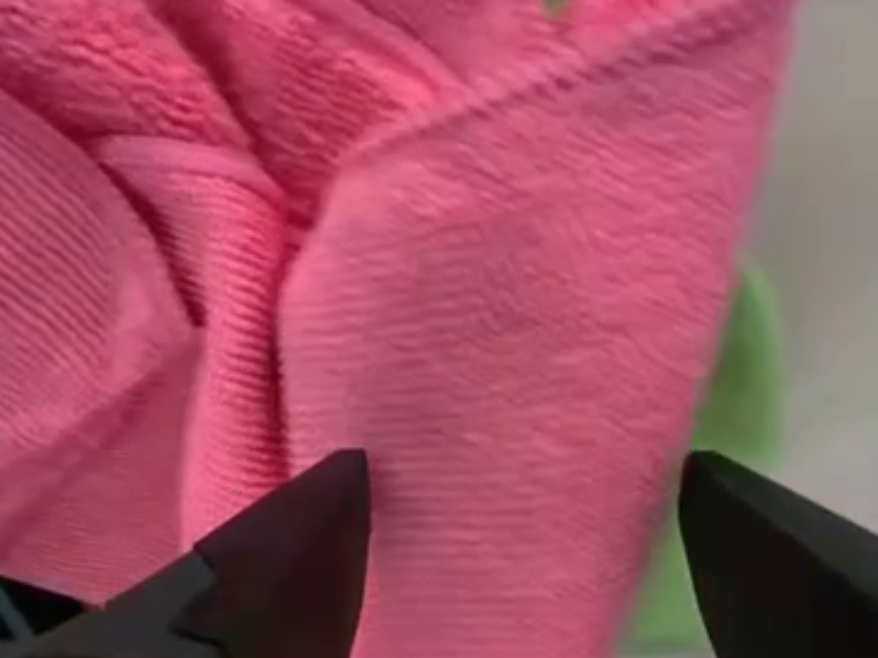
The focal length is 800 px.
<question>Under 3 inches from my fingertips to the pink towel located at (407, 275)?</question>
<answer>yes</answer>
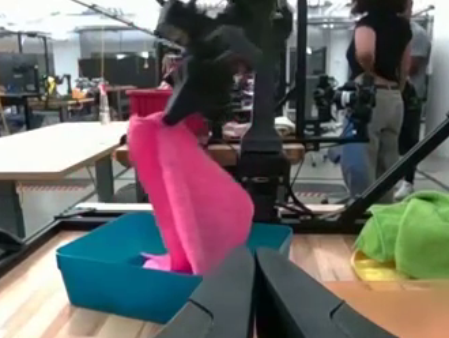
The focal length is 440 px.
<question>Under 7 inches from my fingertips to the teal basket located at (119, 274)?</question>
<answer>no</answer>
